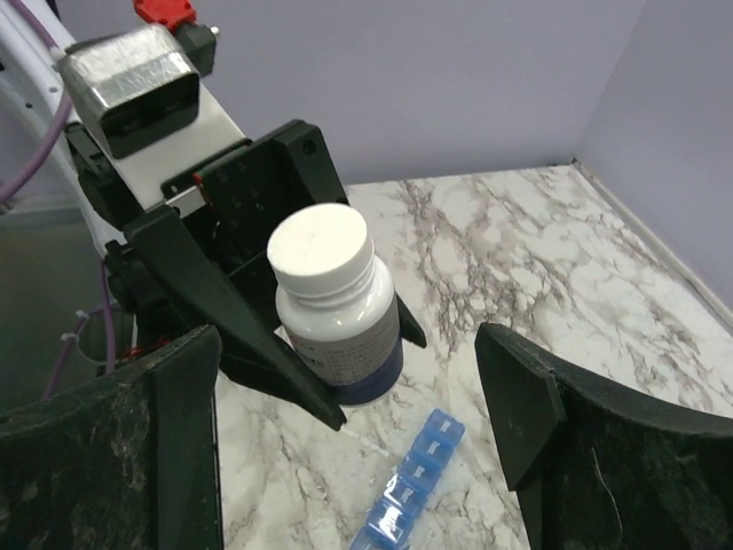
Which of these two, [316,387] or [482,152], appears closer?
[316,387]

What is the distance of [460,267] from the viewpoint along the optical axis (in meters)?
0.678

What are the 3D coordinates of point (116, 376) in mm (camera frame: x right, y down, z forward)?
(-55, 22, 98)

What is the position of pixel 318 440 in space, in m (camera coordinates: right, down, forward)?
(-0.054, 0.176, 0.485)

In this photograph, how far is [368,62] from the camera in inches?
26.85

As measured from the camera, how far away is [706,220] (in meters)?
0.689

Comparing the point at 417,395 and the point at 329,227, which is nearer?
the point at 329,227

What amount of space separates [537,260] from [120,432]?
692 millimetres

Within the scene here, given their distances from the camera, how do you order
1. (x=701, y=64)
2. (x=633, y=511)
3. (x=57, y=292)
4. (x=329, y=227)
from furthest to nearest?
(x=701, y=64), (x=57, y=292), (x=329, y=227), (x=633, y=511)

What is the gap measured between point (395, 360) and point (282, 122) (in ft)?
1.964

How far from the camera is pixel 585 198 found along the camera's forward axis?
82.5 centimetres

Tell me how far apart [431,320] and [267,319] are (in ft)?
1.250

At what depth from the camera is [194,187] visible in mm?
208

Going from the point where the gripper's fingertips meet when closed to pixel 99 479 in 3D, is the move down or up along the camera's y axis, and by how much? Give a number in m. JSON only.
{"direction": "down", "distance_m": 0.018}

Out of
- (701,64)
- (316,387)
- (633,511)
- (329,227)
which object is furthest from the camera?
(701,64)

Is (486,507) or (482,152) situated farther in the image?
(482,152)

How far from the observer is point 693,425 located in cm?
6.4

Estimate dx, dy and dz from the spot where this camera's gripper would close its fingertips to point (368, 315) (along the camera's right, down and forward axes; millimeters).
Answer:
(7, -3, 25)

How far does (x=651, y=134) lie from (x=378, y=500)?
0.735 metres

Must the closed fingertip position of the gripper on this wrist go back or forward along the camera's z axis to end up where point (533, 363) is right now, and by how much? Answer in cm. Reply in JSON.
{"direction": "back", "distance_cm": 4.5}

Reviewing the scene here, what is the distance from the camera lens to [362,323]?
0.173 metres

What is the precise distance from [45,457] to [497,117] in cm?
86.7

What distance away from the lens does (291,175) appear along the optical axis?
0.221 meters

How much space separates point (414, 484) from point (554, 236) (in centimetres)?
48.4

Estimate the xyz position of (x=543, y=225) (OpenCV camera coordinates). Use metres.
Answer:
(0.296, -0.088, 0.762)

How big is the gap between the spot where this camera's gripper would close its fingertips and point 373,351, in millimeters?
40

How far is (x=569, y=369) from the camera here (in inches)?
3.96
